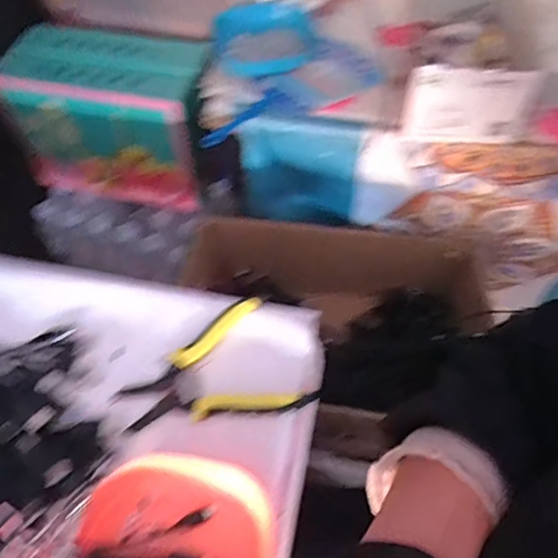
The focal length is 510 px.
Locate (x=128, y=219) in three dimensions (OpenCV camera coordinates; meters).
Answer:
(-0.271, -0.108, 0.903)

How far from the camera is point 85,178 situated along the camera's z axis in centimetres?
93.9

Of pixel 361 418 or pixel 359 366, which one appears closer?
pixel 361 418

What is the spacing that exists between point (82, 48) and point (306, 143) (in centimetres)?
43.8

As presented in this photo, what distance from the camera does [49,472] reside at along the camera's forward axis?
382 mm

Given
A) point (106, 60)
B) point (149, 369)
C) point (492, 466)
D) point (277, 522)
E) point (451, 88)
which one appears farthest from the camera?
point (106, 60)

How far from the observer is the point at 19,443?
1.370ft

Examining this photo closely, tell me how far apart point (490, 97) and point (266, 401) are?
1.244 ft

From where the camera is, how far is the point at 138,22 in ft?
2.718

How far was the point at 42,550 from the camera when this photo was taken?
0.347 m

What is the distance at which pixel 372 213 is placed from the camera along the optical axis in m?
0.723

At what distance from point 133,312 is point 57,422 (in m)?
0.119

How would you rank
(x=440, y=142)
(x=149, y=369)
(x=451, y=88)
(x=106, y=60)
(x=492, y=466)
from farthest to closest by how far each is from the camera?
(x=106, y=60) > (x=440, y=142) > (x=451, y=88) > (x=149, y=369) > (x=492, y=466)

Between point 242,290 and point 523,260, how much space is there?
0.434 metres

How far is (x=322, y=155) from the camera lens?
644mm

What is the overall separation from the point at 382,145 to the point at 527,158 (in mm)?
164

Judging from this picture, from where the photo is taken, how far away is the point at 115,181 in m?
0.920

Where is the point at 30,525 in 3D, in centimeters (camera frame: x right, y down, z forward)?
(-17.7, 17.5, 35.7)

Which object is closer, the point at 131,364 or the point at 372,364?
the point at 131,364

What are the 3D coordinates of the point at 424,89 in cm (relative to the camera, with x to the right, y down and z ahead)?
(15.1, -19.6, 52.9)

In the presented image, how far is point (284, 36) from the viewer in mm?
693

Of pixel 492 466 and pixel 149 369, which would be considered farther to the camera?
pixel 149 369

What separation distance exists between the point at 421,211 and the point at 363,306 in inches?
8.25
